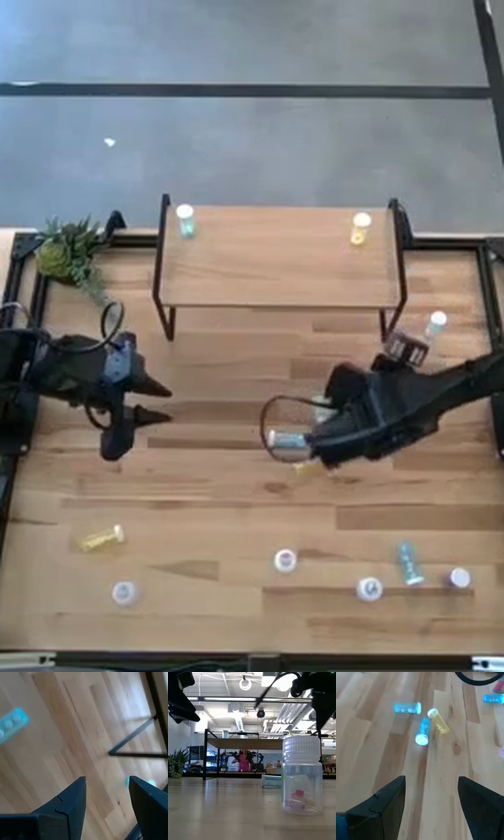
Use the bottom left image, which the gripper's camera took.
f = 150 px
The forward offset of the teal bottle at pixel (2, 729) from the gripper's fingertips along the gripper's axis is 9.7 cm.
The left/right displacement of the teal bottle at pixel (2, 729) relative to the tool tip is 13.1 cm to the left.
